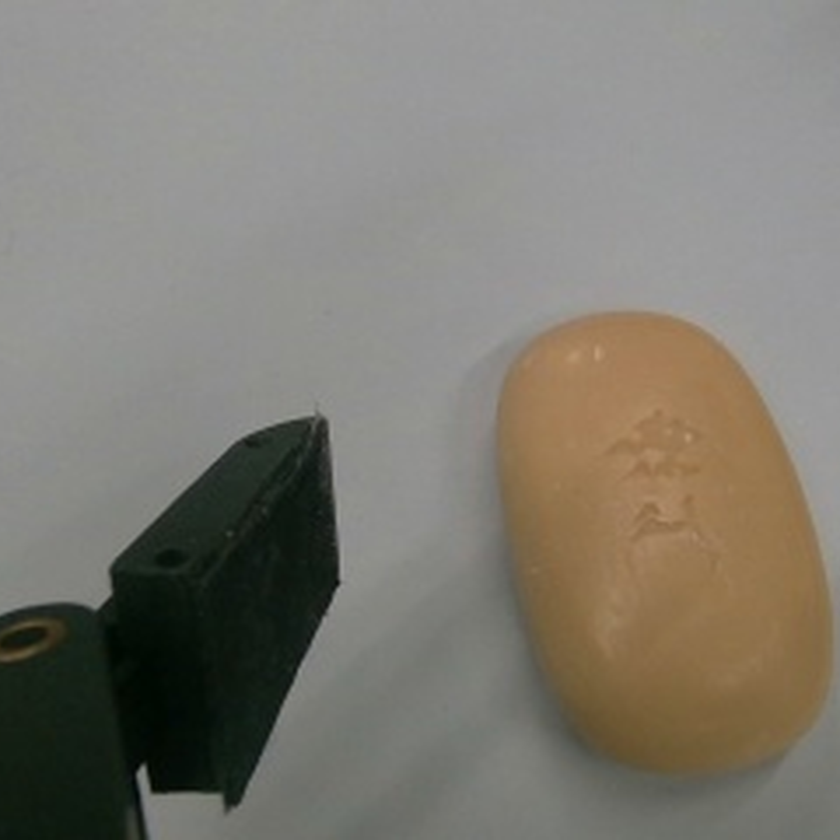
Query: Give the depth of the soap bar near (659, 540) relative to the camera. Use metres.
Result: 0.131 metres
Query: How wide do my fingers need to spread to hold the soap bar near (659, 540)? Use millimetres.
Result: 55 millimetres
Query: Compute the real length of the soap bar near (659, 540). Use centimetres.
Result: 8.7 centimetres
